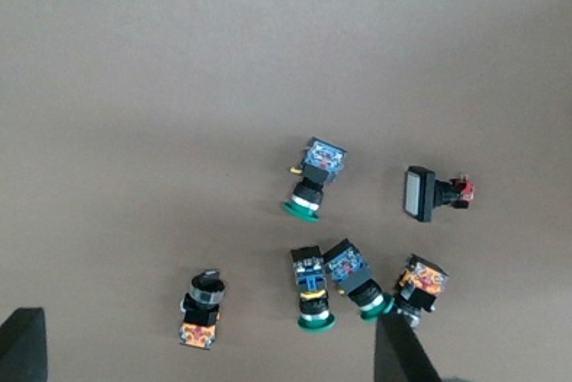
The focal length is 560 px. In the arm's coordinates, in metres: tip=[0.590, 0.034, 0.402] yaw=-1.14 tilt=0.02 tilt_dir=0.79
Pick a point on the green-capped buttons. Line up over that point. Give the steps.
Green-capped buttons: pixel (314, 283)
Where the gripper would land: (242, 140)
Error right in the picture ~ 0.069 m
Error up in the picture ~ -0.139 m
Picture right, in the arm's axes = (cos(yaw), sin(yaw)) = (cos(-1.14), sin(-1.14)) = (0.418, -0.909)
Picture up, in the arm's axes = (-sin(yaw), cos(yaw)) = (0.909, 0.418)
Move = error right * picture right + error up * picture up = 0.069 * (0.418, -0.909) + (-0.139) * (0.909, 0.418) = (-0.098, -0.121) m
Target = tip + move = (0.590, 0.034) + (-0.098, -0.121) = (0.492, -0.087) m
Distance to move = sqrt((-0.098)**2 + (-0.121)**2) = 0.156 m
Already lined up (within 0.02 m)? 0.156 >= 0.02, so no
